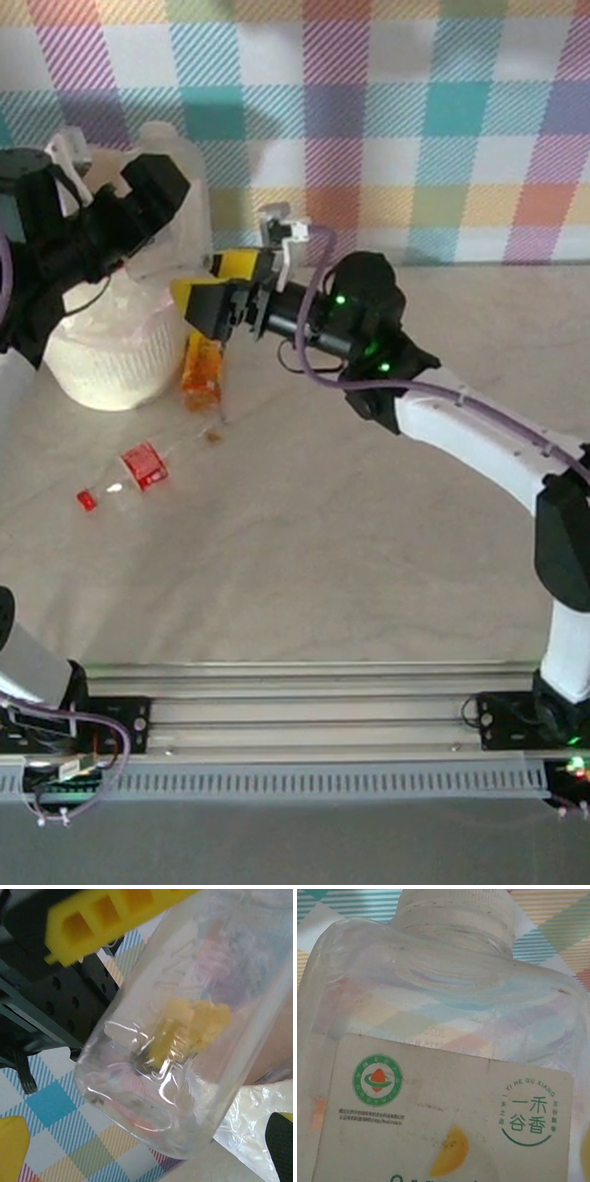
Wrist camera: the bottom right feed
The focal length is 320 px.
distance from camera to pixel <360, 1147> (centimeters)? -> Pixel <360, 1147> lies at roughly 7.0 centimeters from the camera.
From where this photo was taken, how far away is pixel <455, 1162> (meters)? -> Pixel <455, 1162> appears at a camera distance of 0.074 meters.
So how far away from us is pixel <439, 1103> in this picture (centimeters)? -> The range from the camera to pixel <439, 1103> is 7.6 centimeters.
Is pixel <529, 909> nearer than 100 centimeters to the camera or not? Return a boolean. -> true
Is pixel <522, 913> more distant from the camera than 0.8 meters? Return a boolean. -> false
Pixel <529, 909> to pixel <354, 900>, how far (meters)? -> distance from pixel <529, 909> to pixel <354, 900> is roughly 0.244 meters
